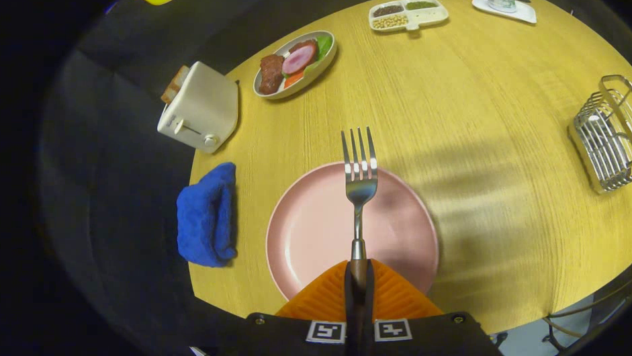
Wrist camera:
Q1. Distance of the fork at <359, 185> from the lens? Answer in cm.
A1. 15.6cm

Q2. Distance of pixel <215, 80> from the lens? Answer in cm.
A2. 41.6cm

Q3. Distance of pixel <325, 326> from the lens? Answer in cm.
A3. 6.4cm

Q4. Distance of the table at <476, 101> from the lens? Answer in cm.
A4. 19.1cm

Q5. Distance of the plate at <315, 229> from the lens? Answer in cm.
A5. 25.2cm

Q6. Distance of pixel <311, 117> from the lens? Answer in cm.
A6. 32.9cm

